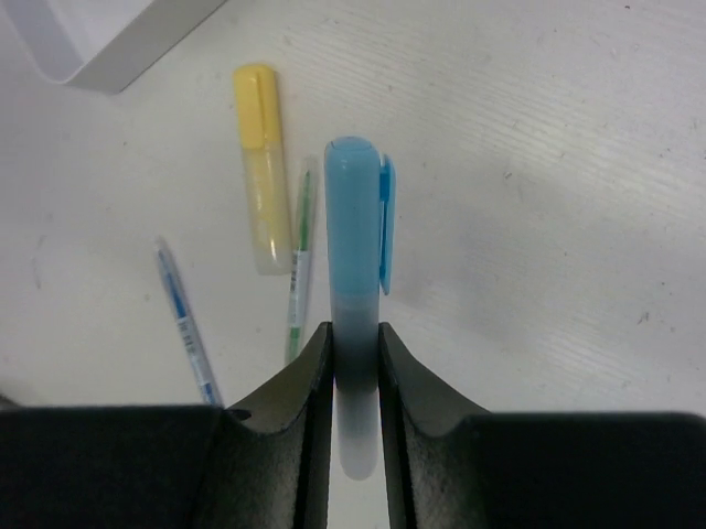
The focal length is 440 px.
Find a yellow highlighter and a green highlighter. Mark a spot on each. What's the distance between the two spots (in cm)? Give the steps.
Yellow highlighter: at (254, 79), depth ≈ 23.0 cm
Green highlighter: at (310, 176), depth ≈ 24.9 cm
Difference in the image plane ≈ 5.5 cm
Depth difference = 24.9 − 23.0 = 1.9 cm
Total distance = √(difference in the image plane² + depth difference²) = √(5.5² + 1.9²) = 5.8 cm
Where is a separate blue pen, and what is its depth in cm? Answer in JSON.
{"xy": [166, 261], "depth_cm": 28.6}
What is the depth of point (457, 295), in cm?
24.3
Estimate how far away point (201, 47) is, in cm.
24.9
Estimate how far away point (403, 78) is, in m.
0.225
